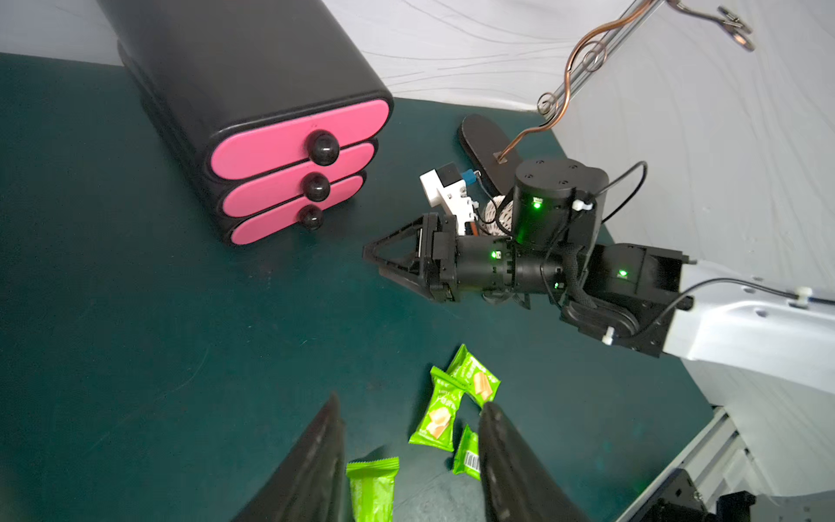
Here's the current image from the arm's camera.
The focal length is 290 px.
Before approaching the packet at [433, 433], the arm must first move 0.9 in right and 9.5 in down.
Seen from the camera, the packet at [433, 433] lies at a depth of 13.4 in.
